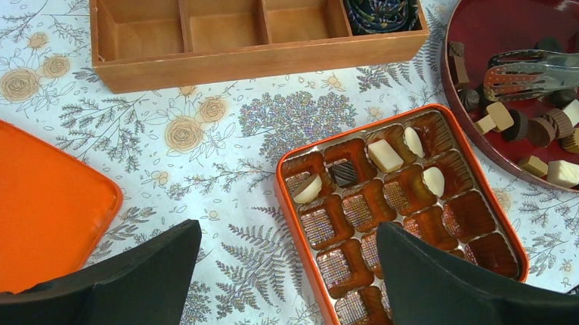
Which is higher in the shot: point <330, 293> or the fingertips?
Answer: The fingertips are higher in the shot.
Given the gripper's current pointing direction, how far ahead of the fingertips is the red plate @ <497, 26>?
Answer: About 343 mm along the axis.
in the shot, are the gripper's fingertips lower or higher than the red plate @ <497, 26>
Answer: In the shot, the gripper's fingertips appear lower than the red plate @ <497, 26>.
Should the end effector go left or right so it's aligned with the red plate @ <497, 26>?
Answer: Right, I think.
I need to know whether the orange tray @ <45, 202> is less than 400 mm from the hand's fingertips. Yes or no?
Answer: Yes.
